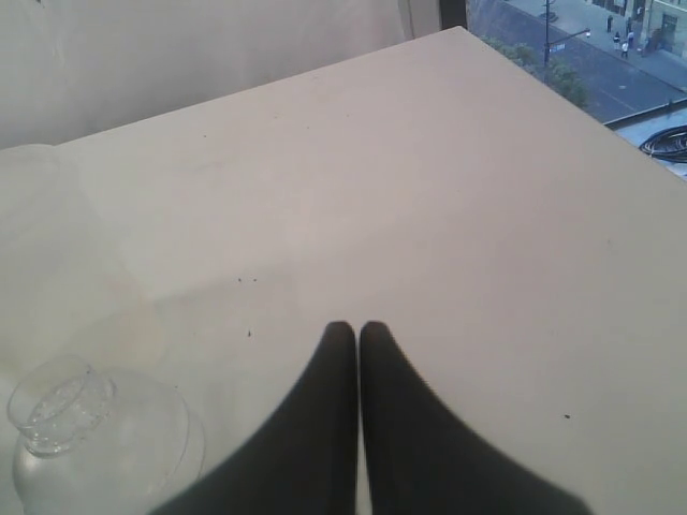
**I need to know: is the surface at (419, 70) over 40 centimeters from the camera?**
Yep.

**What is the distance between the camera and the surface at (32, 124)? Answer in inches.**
Its depth is about 28 inches.

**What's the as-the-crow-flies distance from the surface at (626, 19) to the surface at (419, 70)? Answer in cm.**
Around 183 centimeters.

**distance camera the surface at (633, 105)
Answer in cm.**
Around 171 centimeters.

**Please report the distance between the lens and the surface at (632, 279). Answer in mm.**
Looks like 337 millimeters.

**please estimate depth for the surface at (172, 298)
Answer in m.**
The surface at (172, 298) sits about 0.41 meters away.

